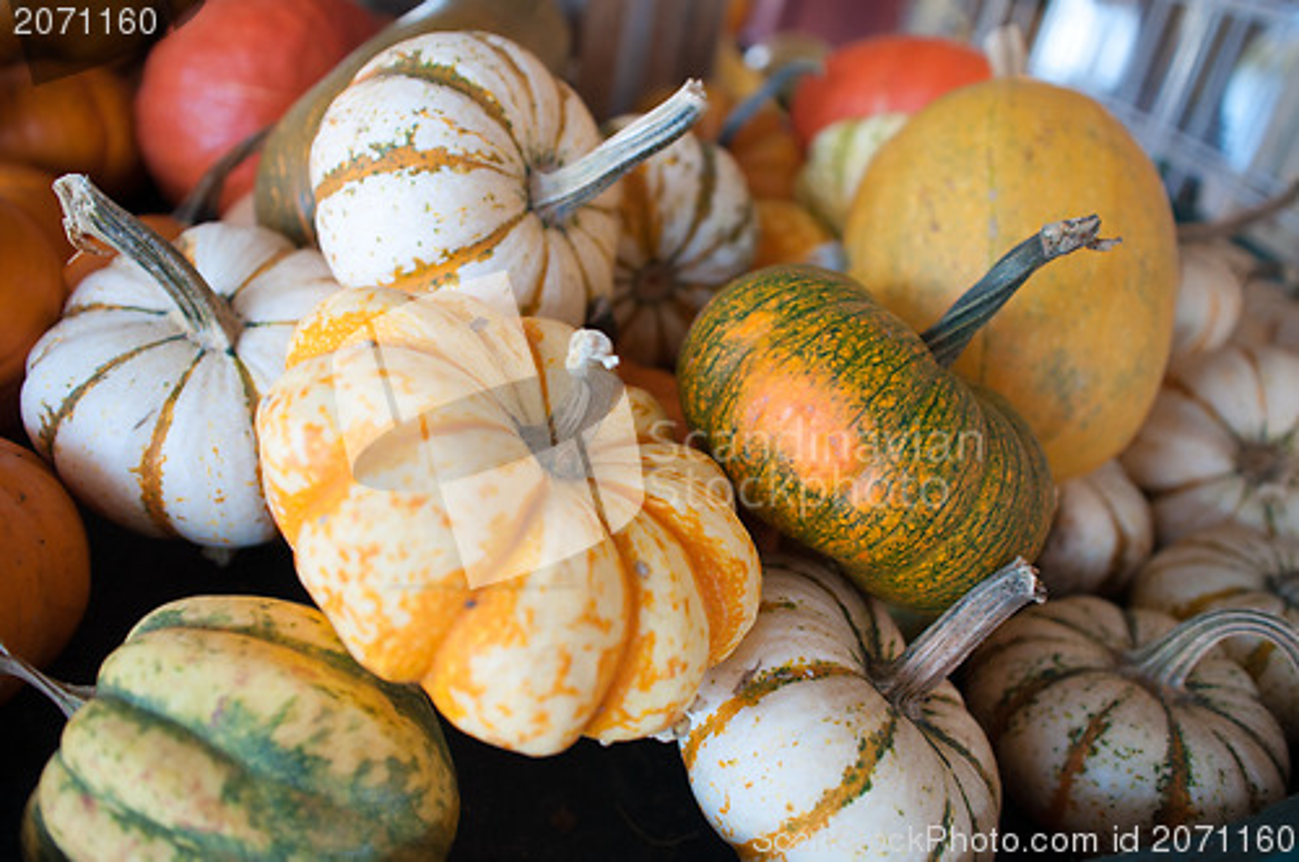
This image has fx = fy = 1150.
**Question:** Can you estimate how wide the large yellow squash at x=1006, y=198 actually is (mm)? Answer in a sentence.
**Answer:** The real-world width of the large yellow squash at x=1006, y=198 is close to 107 millimetres.

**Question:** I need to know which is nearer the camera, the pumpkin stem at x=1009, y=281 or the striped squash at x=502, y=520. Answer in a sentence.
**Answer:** Depth-wise, of the pumpkin stem at x=1009, y=281 and the striped squash at x=502, y=520, the nearer is the striped squash.

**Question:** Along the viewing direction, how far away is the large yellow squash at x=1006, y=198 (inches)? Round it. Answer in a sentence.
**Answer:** The estimated depth of the large yellow squash at x=1006, y=198 from the camera is 12 inches.

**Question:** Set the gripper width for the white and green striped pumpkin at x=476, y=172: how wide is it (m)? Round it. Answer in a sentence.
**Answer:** Side to side, the width of the white and green striped pumpkin at x=476, y=172 is about 0.07 metres.

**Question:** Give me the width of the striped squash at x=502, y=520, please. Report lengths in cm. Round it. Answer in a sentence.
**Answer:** The real width of the striped squash at x=502, y=520 is roughly 9 centimetres.

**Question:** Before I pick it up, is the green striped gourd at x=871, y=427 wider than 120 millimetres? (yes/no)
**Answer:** no

